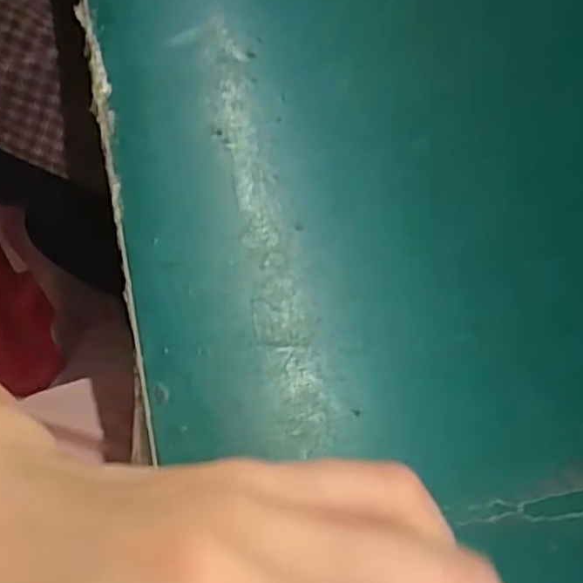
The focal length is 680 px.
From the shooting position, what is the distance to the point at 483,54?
1.143 feet

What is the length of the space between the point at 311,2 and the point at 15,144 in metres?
0.327

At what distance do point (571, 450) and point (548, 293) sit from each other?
64 mm

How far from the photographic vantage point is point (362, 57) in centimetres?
34.0

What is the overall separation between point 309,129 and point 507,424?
153 millimetres

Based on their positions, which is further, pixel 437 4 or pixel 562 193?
pixel 437 4

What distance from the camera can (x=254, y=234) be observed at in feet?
0.942

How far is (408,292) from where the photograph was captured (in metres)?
0.278

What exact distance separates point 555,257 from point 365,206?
0.078 meters

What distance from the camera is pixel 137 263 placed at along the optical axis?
0.279 metres

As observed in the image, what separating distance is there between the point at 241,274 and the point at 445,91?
13.1cm

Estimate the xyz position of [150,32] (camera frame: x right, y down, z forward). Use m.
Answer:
(-0.070, -0.119, 0.347)

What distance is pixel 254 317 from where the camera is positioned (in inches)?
10.51

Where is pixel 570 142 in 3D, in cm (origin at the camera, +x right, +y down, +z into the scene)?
(11.6, -5.9, 32.2)

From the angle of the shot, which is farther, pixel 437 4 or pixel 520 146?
pixel 437 4

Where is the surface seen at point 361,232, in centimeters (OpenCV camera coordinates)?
(2.7, -2.1, 29.2)

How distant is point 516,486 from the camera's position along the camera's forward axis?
240 millimetres

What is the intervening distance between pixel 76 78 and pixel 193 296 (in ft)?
1.290

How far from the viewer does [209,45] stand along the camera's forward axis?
13.47 inches

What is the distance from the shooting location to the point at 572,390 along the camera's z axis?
0.261 meters
